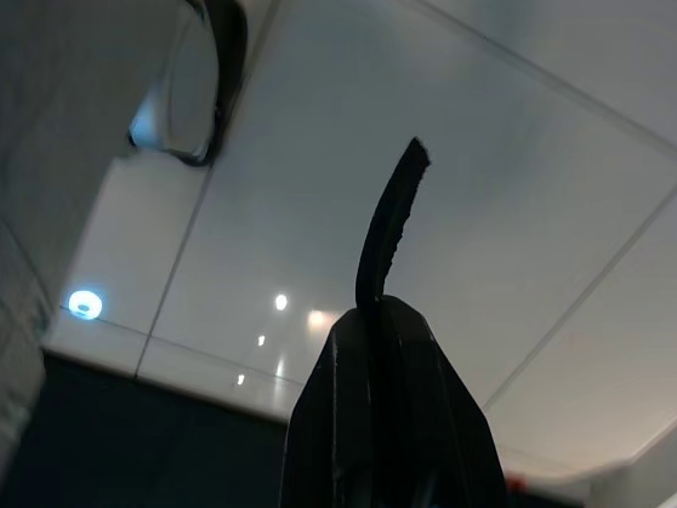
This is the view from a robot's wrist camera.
depth difference (point (626,454) farther than point (415,489)):
790mm.
viewer distance to the thin dark strip:
98mm.
point (451,472)/point (650,141) closer to camera:
Point (451,472).
